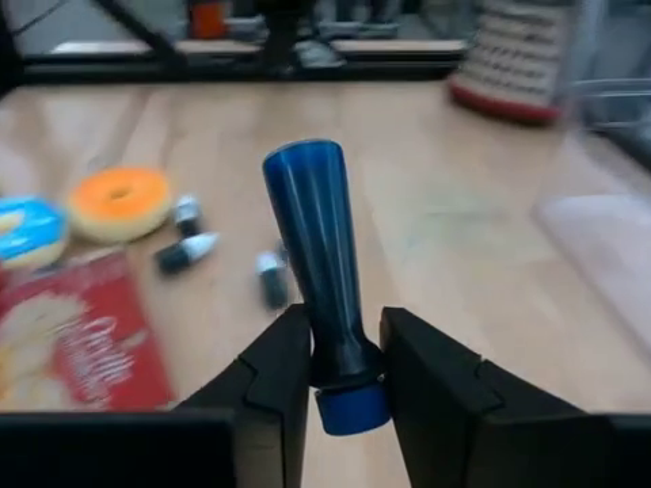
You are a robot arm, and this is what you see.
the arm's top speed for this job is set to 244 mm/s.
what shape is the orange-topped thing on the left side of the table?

round, like a ring

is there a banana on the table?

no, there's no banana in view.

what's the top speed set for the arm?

it's set to 244 mm/s.

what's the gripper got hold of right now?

it's holding a dark blue, tube-like object with a brighter blue end.

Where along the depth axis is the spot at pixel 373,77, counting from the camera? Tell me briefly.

Estimated at 62.0 centimeters.

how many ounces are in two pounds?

there are 32 ounces in two pounds.

